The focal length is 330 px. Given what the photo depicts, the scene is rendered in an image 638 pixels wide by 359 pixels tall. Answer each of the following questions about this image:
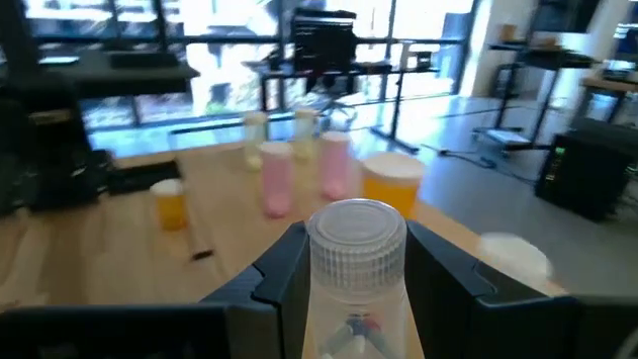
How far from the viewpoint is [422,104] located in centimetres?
460.5

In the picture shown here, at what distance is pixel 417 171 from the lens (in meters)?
0.222

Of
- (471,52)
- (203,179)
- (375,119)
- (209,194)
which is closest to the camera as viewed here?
(209,194)

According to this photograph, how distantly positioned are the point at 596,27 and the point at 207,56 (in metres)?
3.662

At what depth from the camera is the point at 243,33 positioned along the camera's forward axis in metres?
3.487

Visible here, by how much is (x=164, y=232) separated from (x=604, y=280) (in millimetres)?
2100

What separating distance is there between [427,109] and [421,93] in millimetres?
484

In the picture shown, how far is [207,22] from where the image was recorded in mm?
3340

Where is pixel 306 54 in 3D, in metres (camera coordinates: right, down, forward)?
(-0.085, -0.905, 2.376)

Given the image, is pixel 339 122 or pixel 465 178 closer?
pixel 465 178

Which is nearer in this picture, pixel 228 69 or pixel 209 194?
pixel 209 194

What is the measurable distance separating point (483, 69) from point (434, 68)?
2.079 meters

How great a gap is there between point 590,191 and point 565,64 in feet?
3.544

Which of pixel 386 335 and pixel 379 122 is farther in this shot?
pixel 379 122

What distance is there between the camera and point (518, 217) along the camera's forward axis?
84.94 inches

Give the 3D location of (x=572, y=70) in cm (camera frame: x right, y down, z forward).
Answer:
(223.4, -96.2, 281.7)

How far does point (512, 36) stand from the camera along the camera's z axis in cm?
318.2

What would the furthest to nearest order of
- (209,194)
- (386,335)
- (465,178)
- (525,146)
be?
1. (525,146)
2. (465,178)
3. (209,194)
4. (386,335)

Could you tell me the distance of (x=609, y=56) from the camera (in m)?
2.827

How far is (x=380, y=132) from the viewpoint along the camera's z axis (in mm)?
3518

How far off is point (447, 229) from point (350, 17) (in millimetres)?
2440

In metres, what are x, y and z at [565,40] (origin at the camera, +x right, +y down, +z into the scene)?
(2.175, -1.222, 2.824)

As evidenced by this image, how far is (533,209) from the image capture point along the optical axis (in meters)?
2.258
